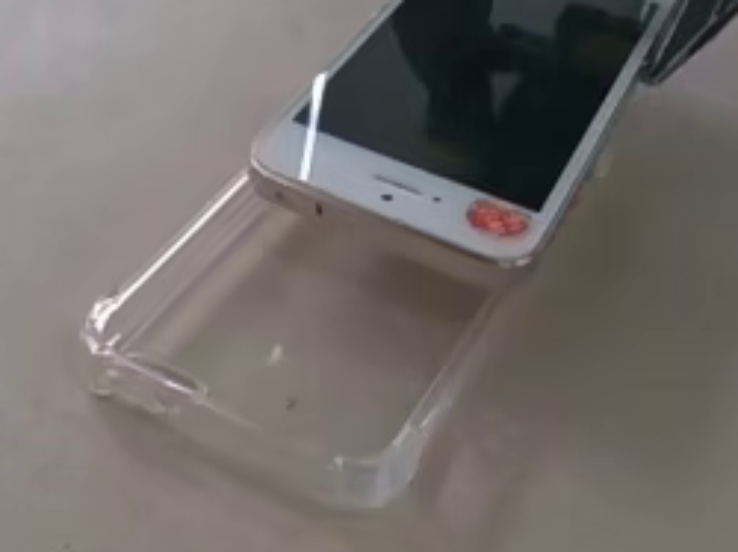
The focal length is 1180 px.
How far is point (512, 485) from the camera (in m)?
0.186
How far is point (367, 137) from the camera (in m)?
0.219
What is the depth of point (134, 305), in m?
0.209
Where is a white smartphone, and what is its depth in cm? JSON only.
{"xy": [456, 128], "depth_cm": 22.3}
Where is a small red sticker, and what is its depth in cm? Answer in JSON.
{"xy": [488, 216], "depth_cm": 20.6}
